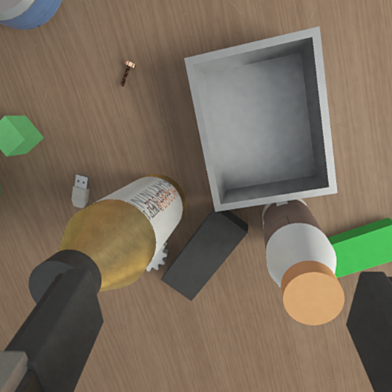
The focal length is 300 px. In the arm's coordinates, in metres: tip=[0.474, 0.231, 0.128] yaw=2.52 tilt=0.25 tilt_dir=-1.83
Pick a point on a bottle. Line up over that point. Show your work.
Bottle: pixel (301, 263)
Where the gripper would land: (243, 175)
Offset right in the picture ≈ 0.035 m
Offset up in the picture ≈ -0.024 m
Picture right, in the arm's axes = (cos(yaw), sin(yaw)) = (cos(2.52), sin(2.52)) = (-0.813, 0.582)
Picture up, in the arm's axes = (-sin(yaw), cos(yaw)) = (-0.582, -0.813)
Move = offset right × picture right + offset up × picture up = 0.035 × (-0.813, 0.582) + (-0.024) × (-0.582, -0.813) = (-0.014, 0.040) m
Target = tip + move = (0.474, 0.231) + (-0.014, 0.040) = (0.460, 0.271) m
Distance to move = √((-0.014)² + 0.040²) = 0.042 m
Lined up to begin with (within 0.02 m)? 0.042 ≥ 0.02, so no
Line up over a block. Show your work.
Block: pixel (204, 253)
Where the gripper would land: (243, 175)
Offset right in the picture ≈ -0.034 m
Offset up in the picture ≈ -0.068 m
Picture right, in the arm's axes = (cos(yaw), sin(yaw)) = (cos(2.52), sin(2.52)) = (-0.813, 0.582)
Picture up, in the arm's axes = (-sin(yaw), cos(yaw)) = (-0.582, -0.813)
Move = offset right × picture right + offset up × picture up = -0.034 × (-0.813, 0.582) + (-0.068) × (-0.582, -0.813) = (0.067, 0.035) m
Target = tip + move = (0.474, 0.231) + (0.067, 0.035) = (0.541, 0.266) m
Distance to move = √(0.067² + 0.035²) = 0.076 m
Lined up to begin with (within 0.02 m)? 0.076 ≥ 0.02, so no
